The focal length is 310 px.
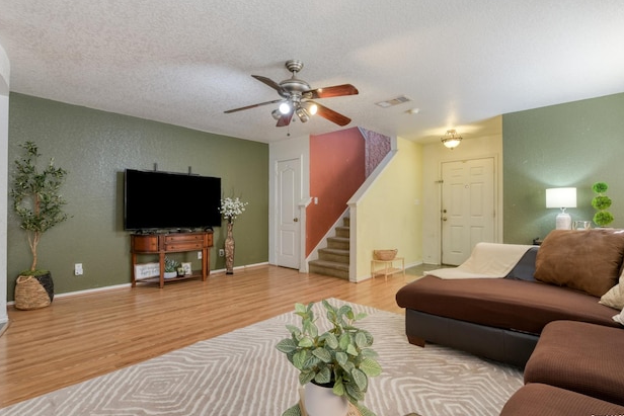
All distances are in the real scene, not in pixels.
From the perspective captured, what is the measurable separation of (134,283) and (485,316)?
14.6 ft

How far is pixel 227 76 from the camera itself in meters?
3.12

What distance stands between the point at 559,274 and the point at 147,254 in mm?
4966

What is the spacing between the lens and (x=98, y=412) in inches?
66.8

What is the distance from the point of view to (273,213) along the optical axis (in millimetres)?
6269

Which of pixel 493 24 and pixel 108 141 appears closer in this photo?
pixel 493 24

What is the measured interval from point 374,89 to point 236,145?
10.3 feet

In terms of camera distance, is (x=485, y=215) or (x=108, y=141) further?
(x=485, y=215)

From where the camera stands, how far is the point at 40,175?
3.64 m

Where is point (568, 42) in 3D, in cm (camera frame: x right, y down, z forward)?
(207, -134, 251)

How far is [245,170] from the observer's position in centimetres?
592

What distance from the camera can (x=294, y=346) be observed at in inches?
42.6

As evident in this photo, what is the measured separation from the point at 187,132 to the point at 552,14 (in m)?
4.76

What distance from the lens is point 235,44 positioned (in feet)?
8.26

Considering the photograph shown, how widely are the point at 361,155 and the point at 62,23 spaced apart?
5.58 m

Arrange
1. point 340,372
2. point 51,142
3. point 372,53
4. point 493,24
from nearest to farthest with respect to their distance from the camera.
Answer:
point 340,372 < point 493,24 < point 372,53 < point 51,142

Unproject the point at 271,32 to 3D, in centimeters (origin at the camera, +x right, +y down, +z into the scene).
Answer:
(-31, -134, 236)

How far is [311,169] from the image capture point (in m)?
5.79

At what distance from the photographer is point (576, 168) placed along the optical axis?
3905 millimetres

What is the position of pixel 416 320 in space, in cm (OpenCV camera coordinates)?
(88, 95, 257)

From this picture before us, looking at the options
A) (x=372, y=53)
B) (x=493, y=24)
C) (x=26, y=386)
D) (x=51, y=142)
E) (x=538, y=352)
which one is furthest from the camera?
(x=51, y=142)

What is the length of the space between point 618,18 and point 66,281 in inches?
239
